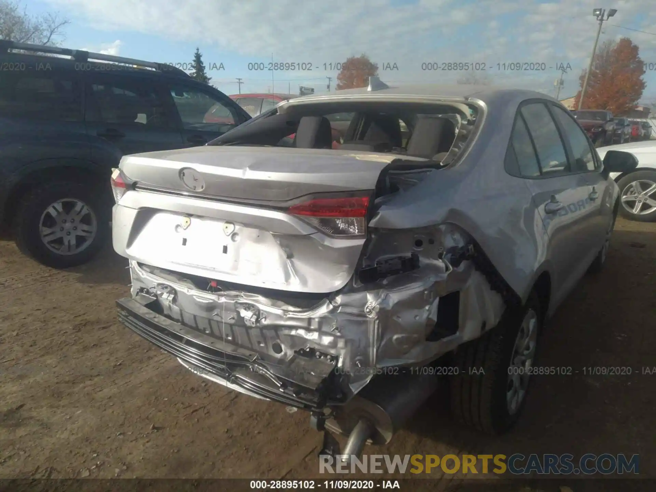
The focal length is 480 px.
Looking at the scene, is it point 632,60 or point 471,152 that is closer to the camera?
point 471,152

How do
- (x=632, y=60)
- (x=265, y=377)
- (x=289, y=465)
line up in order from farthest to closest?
(x=632, y=60), (x=289, y=465), (x=265, y=377)

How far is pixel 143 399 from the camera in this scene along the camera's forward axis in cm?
281

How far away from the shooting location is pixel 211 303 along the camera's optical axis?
82.7 inches

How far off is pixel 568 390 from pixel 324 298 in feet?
6.55

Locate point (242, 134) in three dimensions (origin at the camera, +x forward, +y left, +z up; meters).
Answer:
(3.28, 0.58, 0.75)

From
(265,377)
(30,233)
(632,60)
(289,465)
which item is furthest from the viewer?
(632,60)

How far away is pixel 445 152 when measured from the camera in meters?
2.58

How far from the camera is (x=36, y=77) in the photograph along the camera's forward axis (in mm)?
4676

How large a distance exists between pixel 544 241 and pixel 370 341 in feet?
4.22

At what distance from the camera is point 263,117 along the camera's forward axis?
3.46m

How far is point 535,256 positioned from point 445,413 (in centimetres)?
102

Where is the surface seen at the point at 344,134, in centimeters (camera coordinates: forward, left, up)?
(399, -13, 92)

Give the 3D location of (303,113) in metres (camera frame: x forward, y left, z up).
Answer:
(3.47, 0.17, 0.95)

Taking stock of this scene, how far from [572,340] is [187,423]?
9.09ft

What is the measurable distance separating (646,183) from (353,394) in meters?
7.28

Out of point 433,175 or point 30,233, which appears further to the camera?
point 30,233

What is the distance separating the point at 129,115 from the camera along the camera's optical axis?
5.31 meters

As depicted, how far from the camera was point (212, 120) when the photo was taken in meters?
6.07

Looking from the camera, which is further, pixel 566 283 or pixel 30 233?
pixel 30 233

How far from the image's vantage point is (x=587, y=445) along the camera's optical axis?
2492mm

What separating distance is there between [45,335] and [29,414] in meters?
1.00

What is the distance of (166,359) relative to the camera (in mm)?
3248
